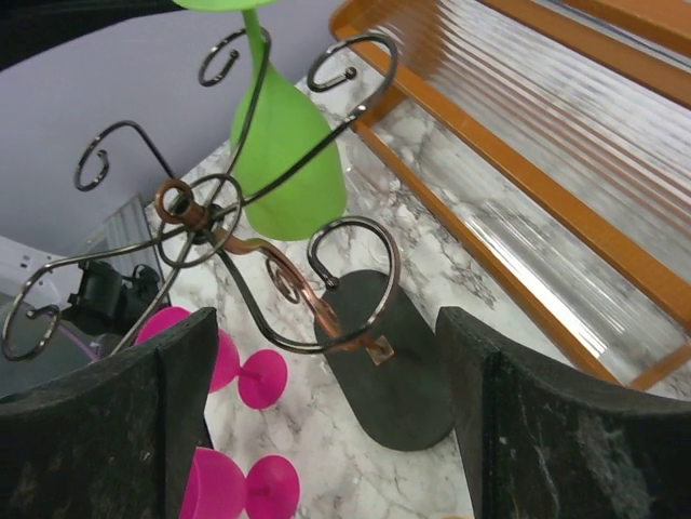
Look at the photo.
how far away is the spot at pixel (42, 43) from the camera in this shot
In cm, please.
Maybe 20.1 centimetres.
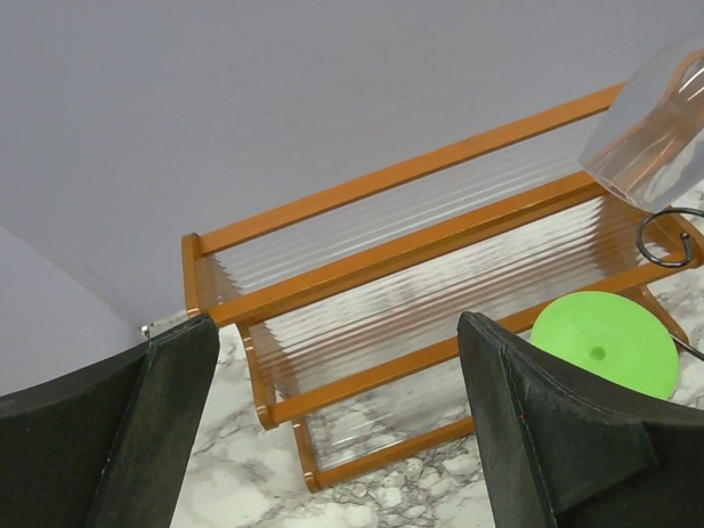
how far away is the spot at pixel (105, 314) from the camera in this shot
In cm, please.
Maybe 69.7 centimetres.
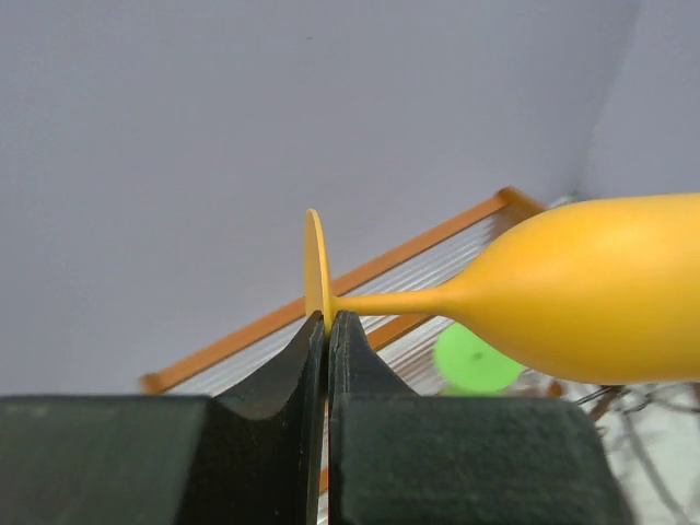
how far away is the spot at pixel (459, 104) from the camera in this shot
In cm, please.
Maybe 67.0 centimetres.
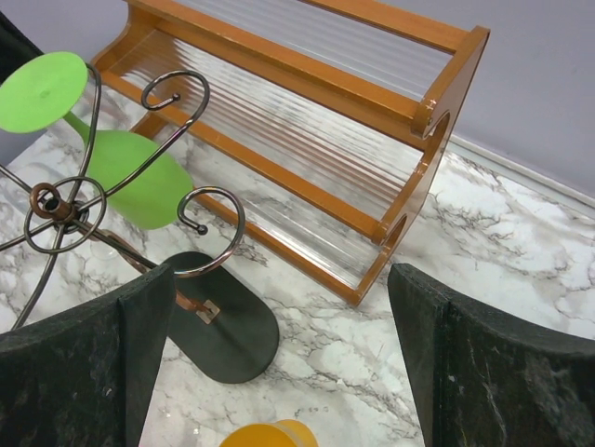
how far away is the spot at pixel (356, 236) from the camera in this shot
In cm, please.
Maybe 54.9 centimetres.
